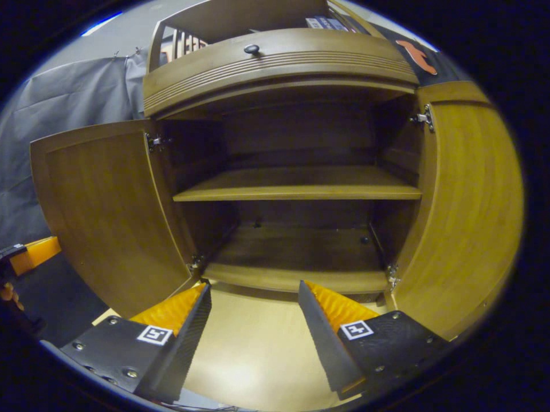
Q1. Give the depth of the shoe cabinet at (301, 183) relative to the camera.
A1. 38.6 centimetres.

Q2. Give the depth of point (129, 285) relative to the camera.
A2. 26.1 centimetres.

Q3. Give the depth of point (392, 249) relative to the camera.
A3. 40.2 centimetres.

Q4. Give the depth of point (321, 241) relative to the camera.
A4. 62.9 centimetres.

